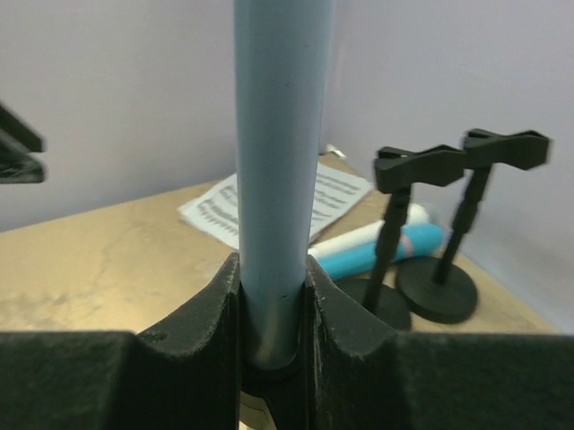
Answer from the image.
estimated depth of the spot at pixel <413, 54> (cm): 61.7
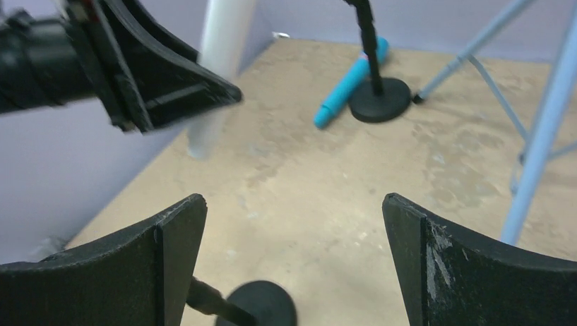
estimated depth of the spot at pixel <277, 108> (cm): 64.8
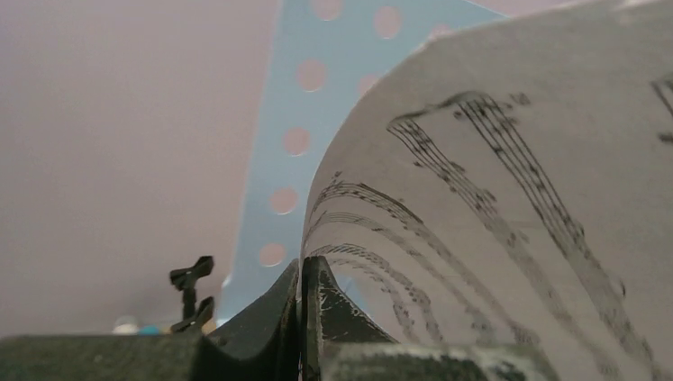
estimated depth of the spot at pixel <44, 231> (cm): 64.7
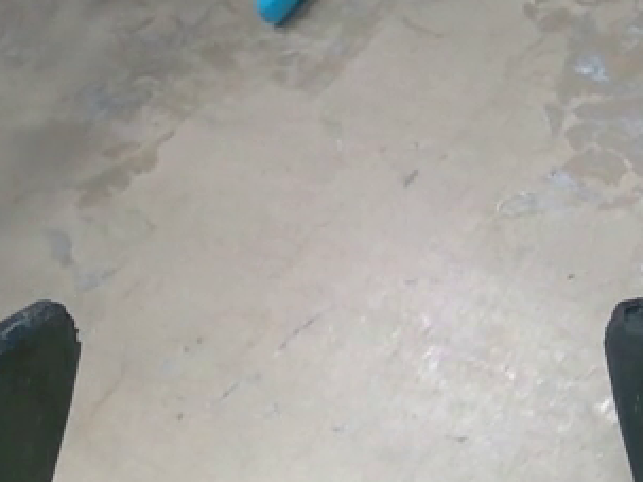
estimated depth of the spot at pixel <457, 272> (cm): 43.0
